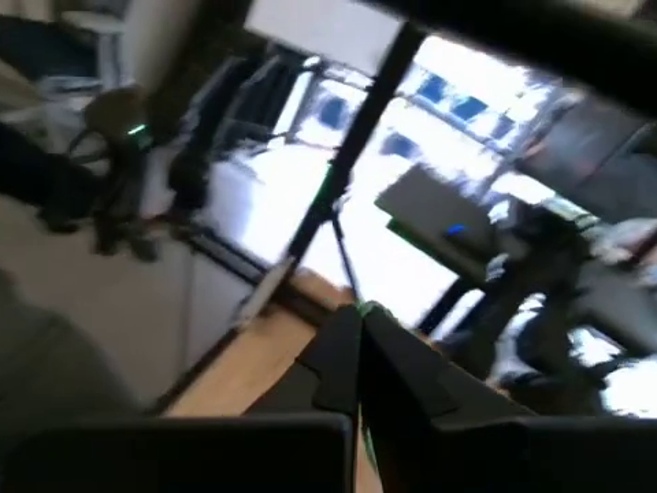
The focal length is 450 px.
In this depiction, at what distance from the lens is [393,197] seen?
3.909 ft

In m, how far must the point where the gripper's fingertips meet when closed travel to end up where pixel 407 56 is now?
0.599

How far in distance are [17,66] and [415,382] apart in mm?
2392

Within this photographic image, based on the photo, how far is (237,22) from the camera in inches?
96.79

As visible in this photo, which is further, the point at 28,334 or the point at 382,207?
the point at 382,207

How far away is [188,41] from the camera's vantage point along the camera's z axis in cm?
272.8

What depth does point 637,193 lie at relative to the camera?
1.267 m

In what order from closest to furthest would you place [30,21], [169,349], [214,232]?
[169,349], [214,232], [30,21]

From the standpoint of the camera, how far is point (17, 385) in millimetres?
545

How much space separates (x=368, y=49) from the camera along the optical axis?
2.999 meters

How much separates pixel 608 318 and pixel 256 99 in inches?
97.42

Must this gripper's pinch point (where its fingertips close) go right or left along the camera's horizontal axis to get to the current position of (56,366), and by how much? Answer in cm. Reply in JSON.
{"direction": "left", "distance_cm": 37.5}

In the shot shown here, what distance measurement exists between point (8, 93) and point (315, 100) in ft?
6.121

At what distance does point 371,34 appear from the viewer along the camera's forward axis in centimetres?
293.7

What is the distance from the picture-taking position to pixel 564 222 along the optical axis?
674mm

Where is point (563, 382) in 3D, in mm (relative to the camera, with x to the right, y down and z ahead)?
(267, 155, 506)

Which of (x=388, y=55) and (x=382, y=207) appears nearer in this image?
(x=388, y=55)

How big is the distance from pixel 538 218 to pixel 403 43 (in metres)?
0.346

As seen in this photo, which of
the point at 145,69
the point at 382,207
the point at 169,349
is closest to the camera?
the point at 169,349

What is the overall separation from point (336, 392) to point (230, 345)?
26.86 inches

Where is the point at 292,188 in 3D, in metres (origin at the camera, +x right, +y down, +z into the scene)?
(-0.247, -0.394, 3.000)

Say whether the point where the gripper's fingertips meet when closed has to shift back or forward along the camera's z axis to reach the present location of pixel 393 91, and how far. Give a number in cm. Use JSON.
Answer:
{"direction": "forward", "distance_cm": 54.4}

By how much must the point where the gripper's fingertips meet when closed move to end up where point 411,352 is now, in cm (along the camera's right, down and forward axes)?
(0.7, 0.0, -3.0)

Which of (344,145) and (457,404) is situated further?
(344,145)

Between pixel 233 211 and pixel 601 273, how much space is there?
1.836 meters

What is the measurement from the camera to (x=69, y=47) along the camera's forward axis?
2.104 metres

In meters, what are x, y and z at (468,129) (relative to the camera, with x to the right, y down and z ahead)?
(0.880, -0.735, 2.794)
